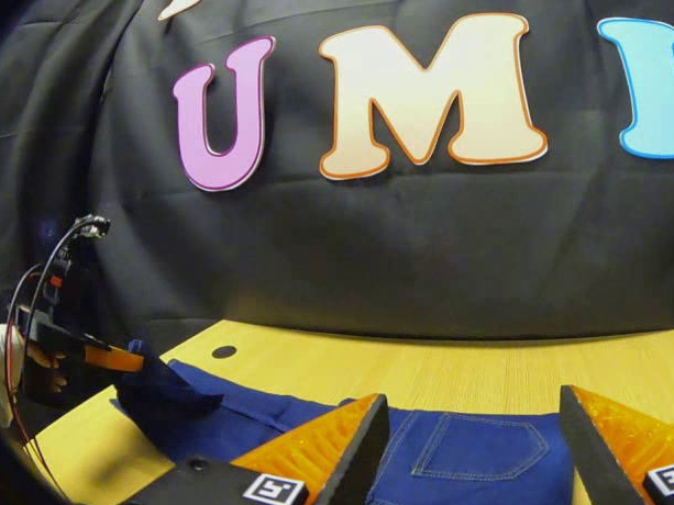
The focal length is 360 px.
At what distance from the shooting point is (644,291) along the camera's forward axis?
43.3cm

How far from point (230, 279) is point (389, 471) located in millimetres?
610

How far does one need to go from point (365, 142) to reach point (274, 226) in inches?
10.10

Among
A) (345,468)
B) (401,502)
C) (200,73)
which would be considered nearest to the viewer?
(345,468)

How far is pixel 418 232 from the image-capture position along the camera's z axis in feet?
1.875

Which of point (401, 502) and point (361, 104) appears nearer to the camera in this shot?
point (401, 502)

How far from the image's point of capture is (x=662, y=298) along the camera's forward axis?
0.421m

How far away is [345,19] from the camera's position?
0.552 meters

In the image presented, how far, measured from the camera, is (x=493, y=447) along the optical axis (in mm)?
281

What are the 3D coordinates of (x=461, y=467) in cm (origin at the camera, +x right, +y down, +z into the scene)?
(9.6, 23.8, 26.7)

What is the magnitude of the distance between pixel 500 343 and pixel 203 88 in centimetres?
86.5

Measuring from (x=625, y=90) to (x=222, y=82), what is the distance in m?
0.780

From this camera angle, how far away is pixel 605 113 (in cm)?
39.3

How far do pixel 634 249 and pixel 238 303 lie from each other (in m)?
0.841

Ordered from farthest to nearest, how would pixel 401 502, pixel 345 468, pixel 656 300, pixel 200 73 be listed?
pixel 200 73 > pixel 656 300 > pixel 401 502 > pixel 345 468

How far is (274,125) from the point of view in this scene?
63.4cm

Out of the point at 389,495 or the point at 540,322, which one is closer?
the point at 389,495

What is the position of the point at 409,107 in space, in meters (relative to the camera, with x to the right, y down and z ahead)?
(0.103, -0.270, 0.525)

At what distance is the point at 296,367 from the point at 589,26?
881 mm

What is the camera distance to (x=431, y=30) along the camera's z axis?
19.47 inches

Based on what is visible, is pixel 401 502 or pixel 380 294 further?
pixel 380 294

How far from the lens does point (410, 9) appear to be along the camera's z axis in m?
0.505

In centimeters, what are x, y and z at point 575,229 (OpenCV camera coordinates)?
(37.0, -4.1, 45.9)
